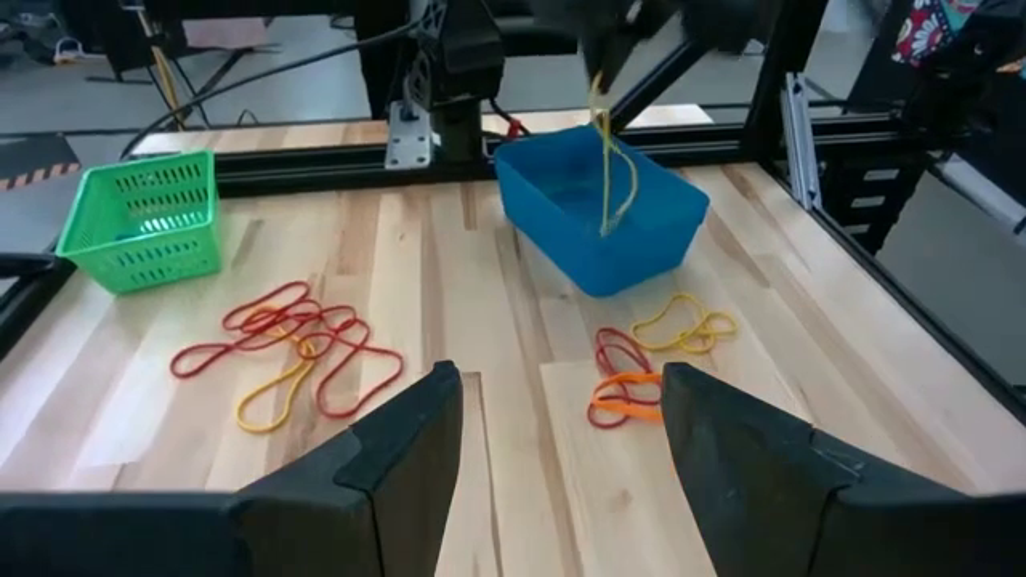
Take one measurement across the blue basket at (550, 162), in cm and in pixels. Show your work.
True span ≈ 20.4 cm
Opposite edges: (495, 154), (680, 261)
Span in pixels = √((680 − 495)² + (261 − 154)²) = 214 px
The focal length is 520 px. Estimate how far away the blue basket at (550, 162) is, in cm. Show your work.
Depth = focal length × true span / span in pixels = 520 × 20.4 / 214 = 49.6 cm
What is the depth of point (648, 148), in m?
0.62
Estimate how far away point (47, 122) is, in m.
2.65
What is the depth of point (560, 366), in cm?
38.8
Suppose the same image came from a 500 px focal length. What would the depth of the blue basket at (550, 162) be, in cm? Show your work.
Depth = focal length × true span / span in pixels = 500 × 20.4 / 214 = 47.7 cm
